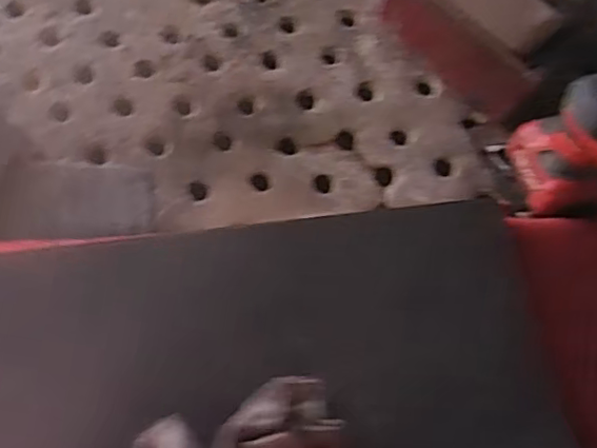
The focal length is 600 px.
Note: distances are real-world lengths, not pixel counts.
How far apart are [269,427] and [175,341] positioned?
30.1cm

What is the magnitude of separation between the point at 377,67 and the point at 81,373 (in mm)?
501

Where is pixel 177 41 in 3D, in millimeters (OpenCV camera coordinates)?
(-144, -205, 717)

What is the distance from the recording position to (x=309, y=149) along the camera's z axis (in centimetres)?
71.2

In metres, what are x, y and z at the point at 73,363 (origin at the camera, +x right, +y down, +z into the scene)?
(-0.281, 0.172, 0.700)

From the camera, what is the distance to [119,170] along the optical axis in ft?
2.069

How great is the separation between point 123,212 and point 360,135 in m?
0.280

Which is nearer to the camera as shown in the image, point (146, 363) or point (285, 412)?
point (285, 412)

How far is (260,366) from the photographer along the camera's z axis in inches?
27.58

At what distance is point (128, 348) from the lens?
2.381 ft

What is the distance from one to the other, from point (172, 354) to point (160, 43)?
0.365 m

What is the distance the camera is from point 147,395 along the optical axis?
28.10 inches

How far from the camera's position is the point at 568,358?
0.581 meters

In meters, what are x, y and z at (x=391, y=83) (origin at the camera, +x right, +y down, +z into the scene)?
(0.094, -0.151, 0.753)

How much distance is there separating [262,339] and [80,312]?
231 millimetres

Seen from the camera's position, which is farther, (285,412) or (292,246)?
(292,246)

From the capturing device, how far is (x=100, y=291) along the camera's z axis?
28.66 inches

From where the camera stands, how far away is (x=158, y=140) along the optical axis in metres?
0.659

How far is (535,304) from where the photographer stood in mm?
622

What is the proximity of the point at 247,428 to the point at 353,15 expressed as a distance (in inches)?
20.66
